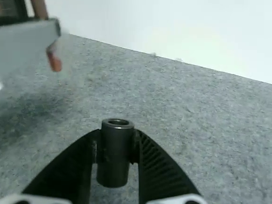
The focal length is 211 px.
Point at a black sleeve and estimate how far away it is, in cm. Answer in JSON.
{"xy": [114, 151], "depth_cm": 12.0}
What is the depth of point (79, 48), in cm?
53.5
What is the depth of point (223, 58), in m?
0.43
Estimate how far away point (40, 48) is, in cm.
13.9
